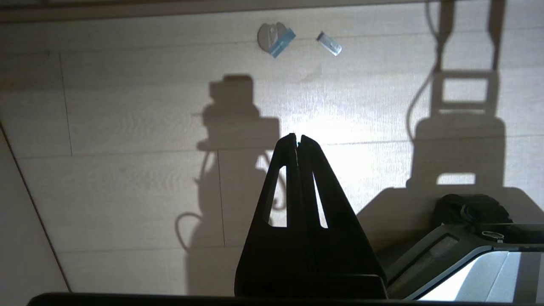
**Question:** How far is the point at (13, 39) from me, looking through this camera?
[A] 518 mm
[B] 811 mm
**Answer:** A

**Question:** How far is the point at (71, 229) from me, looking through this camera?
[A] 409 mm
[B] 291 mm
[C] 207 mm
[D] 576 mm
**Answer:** D

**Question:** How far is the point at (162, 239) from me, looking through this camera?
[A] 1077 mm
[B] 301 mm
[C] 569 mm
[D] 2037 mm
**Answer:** C

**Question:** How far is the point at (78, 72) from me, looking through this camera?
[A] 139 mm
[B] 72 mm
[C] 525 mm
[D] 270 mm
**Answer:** C

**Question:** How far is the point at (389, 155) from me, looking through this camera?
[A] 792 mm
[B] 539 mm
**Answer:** B

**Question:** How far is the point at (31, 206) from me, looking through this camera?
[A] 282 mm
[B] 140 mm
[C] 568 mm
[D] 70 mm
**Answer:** C

